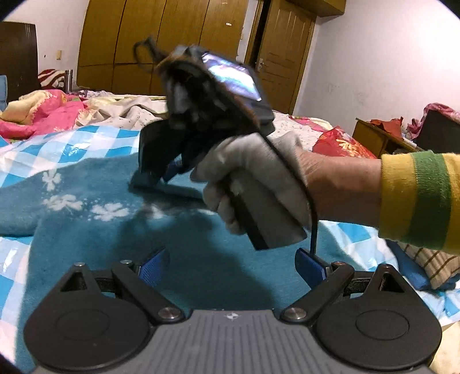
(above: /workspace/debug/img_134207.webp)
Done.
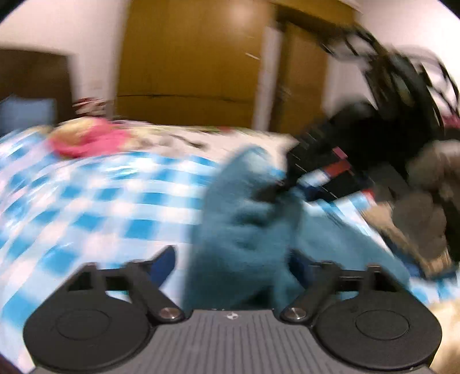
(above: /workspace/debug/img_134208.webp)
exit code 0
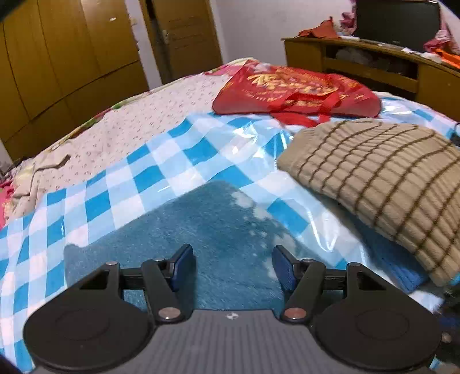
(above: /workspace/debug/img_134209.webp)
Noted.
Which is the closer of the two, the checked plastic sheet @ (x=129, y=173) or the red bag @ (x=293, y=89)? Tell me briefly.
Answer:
That's the checked plastic sheet.
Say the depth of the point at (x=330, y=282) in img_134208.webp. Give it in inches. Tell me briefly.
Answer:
It's roughly 3.1 inches from the lens.
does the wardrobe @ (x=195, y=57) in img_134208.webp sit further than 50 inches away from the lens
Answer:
Yes
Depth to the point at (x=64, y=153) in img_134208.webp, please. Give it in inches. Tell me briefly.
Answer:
Close to 23.6 inches.
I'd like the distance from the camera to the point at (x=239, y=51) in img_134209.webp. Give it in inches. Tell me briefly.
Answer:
The point at (x=239, y=51) in img_134209.webp sits about 89.1 inches away.
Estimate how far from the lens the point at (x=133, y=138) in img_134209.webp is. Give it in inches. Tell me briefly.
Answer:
Its depth is about 22.0 inches.
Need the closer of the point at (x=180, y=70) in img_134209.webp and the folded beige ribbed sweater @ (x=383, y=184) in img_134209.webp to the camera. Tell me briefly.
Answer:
Going with the folded beige ribbed sweater @ (x=383, y=184) in img_134209.webp.
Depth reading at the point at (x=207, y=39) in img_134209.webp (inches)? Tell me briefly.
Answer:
Roughly 86.3 inches from the viewpoint.
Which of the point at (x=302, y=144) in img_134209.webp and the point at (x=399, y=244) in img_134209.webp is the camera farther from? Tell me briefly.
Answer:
The point at (x=302, y=144) in img_134209.webp, by depth.
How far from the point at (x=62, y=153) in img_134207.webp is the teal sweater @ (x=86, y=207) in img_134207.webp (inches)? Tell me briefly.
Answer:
Around 8.6 inches.
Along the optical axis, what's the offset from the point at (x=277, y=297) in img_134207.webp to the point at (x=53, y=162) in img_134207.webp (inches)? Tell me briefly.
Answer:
4.7 inches.
